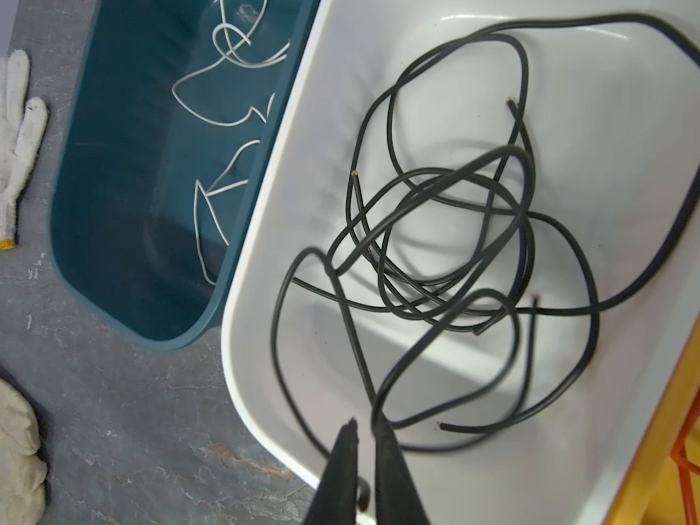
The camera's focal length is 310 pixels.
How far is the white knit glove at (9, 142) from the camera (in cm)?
32.9
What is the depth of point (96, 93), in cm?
21.1
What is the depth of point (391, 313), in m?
0.187
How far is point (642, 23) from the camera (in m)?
0.132
